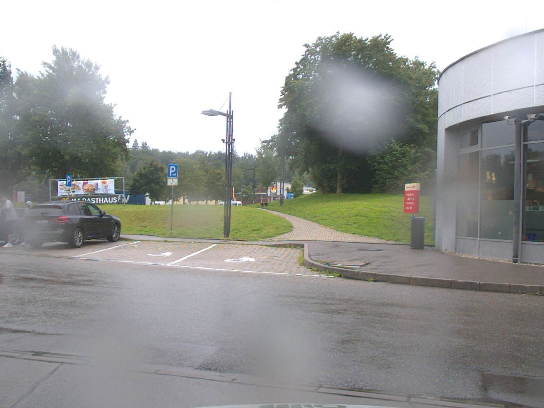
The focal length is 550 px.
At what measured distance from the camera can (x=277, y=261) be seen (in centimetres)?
1531

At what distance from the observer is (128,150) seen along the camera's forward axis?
55167mm

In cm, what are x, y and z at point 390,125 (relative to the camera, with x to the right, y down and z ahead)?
(988, -620, 4575)

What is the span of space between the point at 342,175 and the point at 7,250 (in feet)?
102

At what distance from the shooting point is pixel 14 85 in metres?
53.9

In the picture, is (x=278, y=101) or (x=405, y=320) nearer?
(x=405, y=320)

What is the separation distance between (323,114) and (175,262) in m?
34.3

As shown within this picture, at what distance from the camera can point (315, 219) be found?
31060mm

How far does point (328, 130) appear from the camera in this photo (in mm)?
45424

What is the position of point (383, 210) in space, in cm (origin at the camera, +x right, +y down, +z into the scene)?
(605, 35, 2982)

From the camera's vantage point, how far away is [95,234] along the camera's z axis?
2137 cm

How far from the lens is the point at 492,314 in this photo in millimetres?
7888

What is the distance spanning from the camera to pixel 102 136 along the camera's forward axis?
181ft

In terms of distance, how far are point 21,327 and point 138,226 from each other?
74.4ft

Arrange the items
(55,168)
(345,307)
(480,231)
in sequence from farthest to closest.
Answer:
(55,168) > (480,231) > (345,307)

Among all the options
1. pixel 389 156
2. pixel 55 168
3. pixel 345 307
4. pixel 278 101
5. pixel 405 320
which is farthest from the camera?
pixel 55 168

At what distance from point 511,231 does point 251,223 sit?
13.9 meters

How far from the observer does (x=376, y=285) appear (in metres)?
10.5

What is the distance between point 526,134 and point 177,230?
16.7 m

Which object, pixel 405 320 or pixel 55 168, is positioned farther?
pixel 55 168

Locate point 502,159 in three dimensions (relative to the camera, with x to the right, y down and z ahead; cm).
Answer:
(794, -144, 1886)

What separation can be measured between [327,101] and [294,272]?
29829mm

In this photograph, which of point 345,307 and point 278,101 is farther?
point 278,101
